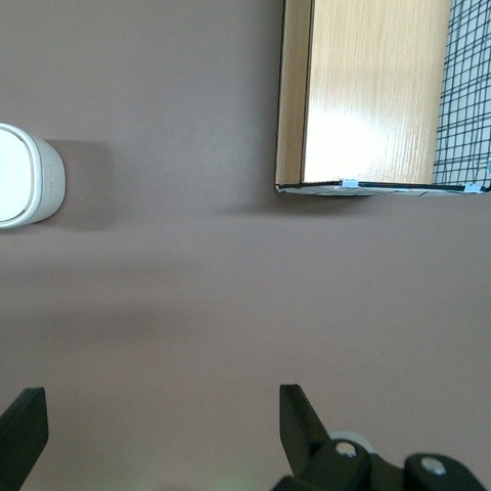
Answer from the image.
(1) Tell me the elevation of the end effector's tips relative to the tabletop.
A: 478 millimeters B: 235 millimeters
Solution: A
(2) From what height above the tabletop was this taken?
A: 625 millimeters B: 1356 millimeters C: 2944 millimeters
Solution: A
